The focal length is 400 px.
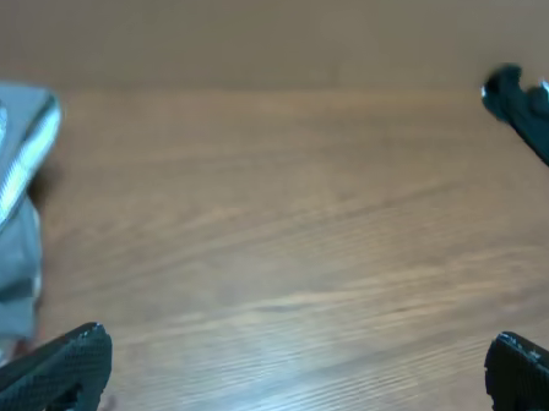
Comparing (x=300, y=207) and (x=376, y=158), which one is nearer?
(x=300, y=207)

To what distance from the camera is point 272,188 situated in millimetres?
470

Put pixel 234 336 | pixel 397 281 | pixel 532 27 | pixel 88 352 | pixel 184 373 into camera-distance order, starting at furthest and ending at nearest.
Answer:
pixel 532 27 > pixel 397 281 > pixel 234 336 > pixel 184 373 > pixel 88 352

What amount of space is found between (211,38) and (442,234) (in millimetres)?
400

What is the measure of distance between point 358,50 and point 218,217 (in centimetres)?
39.0

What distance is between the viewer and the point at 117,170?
0.451 metres

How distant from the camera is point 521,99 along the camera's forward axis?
711 mm

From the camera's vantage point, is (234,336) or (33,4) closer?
(234,336)

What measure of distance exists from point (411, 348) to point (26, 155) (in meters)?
0.369

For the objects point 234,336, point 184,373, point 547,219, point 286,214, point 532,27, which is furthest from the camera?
point 532,27

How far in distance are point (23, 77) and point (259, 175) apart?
1.068 ft

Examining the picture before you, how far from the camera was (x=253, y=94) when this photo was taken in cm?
61.3

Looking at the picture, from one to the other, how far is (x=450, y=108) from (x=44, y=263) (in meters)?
0.656

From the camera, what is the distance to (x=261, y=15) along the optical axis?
54.7 centimetres

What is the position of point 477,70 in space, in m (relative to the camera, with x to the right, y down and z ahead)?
(0.397, -0.265, 0.749)

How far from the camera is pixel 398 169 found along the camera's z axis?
53.9cm

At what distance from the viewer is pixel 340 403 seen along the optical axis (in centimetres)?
30.9

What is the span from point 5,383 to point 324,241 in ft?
1.215

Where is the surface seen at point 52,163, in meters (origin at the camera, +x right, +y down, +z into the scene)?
(-0.239, -0.046, 0.445)

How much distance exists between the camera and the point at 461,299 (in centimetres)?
39.7

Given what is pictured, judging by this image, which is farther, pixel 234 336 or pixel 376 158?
pixel 376 158

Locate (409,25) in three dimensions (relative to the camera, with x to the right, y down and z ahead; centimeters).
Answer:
(21.9, -29.3, 62.8)

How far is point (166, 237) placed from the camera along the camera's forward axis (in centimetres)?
39.7
